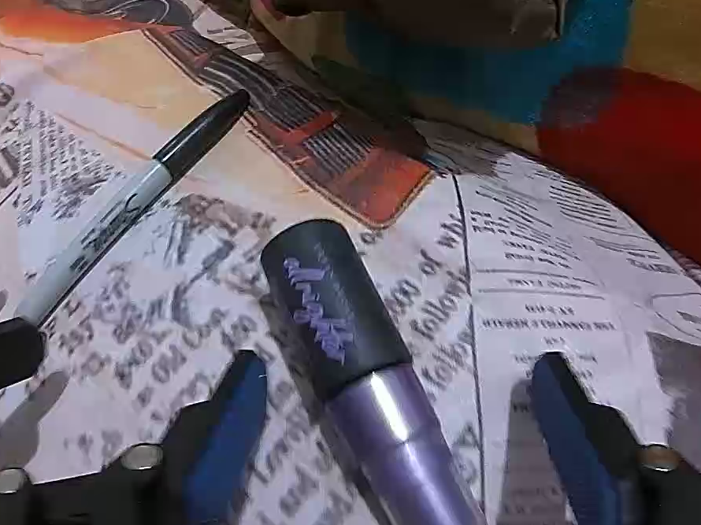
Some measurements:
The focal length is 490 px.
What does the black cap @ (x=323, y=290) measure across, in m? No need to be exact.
Looks like 0.02 meters.

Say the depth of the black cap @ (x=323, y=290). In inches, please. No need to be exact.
4 inches, roughly.

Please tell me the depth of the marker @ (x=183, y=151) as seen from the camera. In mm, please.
Estimated at 172 millimeters.

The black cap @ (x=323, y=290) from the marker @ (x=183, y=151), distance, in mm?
It comes to 99 millimeters.

